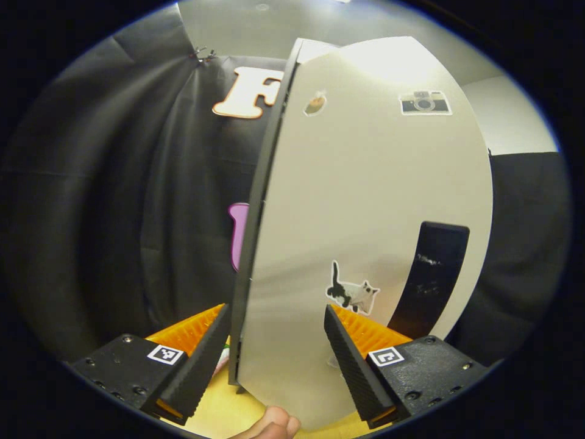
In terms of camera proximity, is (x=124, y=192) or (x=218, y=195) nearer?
(x=124, y=192)

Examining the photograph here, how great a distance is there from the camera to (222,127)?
57.7cm

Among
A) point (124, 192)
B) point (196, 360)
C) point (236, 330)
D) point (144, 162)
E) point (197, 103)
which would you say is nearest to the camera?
point (196, 360)

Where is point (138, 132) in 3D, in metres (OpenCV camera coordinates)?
(-0.453, -0.300, 0.386)

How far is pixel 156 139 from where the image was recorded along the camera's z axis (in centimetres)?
48.9

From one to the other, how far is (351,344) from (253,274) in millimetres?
220

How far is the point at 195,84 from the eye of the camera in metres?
0.534

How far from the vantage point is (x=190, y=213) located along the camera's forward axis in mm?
588

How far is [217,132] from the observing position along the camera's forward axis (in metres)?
0.577

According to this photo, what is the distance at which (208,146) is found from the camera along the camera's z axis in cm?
57.7

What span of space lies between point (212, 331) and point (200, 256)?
588mm

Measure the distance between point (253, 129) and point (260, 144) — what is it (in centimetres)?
7.1

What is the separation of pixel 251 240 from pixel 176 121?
62.4cm

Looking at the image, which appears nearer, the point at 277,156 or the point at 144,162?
the point at 277,156

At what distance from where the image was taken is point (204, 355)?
0.232 ft

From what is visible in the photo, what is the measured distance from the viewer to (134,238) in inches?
18.37

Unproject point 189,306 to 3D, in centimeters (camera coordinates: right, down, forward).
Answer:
(-39.5, 38.9, 61.1)

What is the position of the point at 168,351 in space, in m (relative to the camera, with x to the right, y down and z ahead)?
(-0.058, 0.072, 0.057)

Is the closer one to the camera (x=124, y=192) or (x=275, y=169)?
(x=275, y=169)

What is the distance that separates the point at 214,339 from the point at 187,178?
62.0cm

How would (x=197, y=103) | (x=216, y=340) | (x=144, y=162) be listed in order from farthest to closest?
(x=197, y=103)
(x=144, y=162)
(x=216, y=340)

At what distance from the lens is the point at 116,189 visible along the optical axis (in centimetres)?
36.1

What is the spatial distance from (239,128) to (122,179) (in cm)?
42.7
